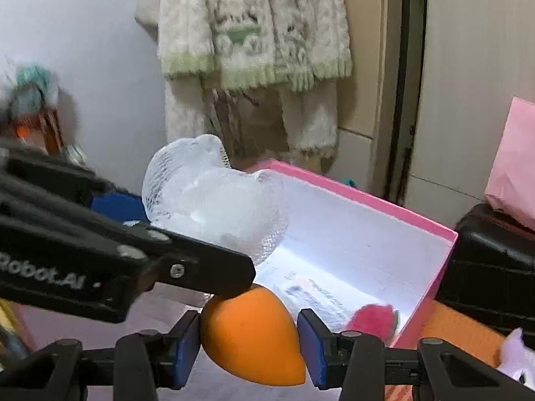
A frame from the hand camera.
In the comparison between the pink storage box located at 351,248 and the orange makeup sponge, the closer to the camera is the orange makeup sponge.
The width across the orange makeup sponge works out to 3.5 centimeters.
